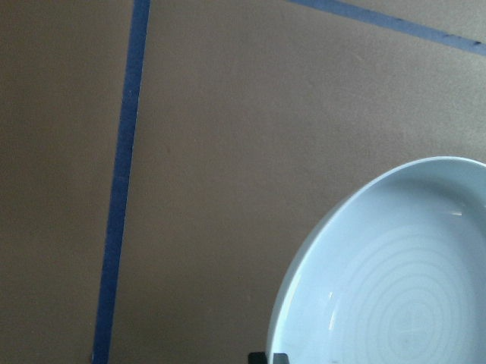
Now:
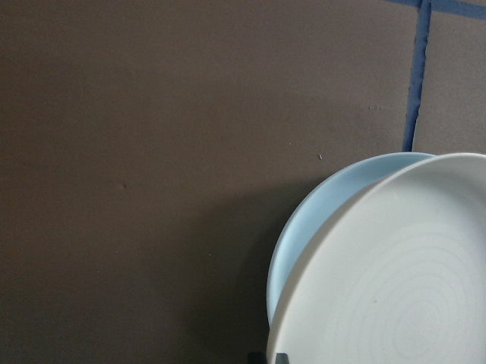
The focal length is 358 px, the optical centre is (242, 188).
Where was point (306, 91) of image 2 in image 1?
out of view
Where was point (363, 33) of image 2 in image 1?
out of view
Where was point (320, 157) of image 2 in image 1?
out of view
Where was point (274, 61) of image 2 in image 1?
out of view
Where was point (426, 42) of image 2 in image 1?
out of view
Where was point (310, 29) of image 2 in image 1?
out of view
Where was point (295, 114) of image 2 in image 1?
out of view
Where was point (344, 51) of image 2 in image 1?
out of view
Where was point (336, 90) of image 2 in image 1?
out of view
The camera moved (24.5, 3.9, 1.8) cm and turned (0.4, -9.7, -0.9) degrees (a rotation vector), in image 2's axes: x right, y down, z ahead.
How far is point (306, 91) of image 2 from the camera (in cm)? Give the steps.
Match in image 1: out of view, so can't triangulate
Depth ≈ 25.2 cm
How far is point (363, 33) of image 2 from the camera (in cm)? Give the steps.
Match in image 1: out of view, so can't triangulate
Depth ≈ 25.5 cm
